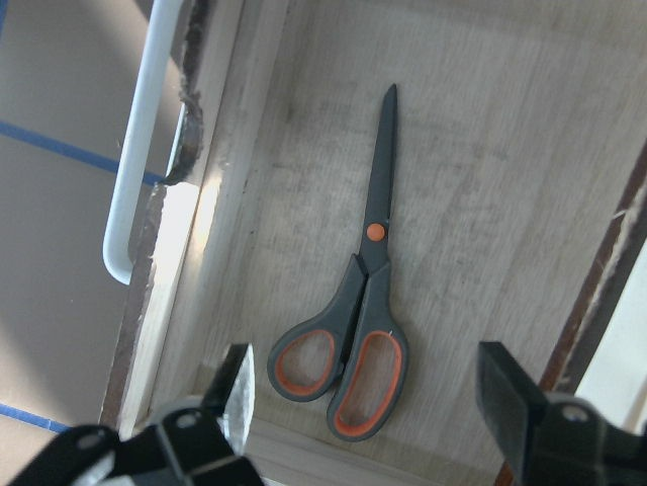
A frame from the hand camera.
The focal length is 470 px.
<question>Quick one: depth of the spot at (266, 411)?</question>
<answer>Roughly 288mm.</answer>
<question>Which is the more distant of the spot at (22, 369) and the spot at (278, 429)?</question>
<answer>The spot at (22, 369).</answer>
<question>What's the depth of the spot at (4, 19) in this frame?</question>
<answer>Roughly 362mm.</answer>
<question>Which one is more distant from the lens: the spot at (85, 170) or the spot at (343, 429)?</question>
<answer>The spot at (85, 170).</answer>
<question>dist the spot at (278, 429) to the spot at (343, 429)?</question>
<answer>Roughly 40mm.</answer>
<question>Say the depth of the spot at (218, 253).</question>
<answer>Roughly 262mm.</answer>
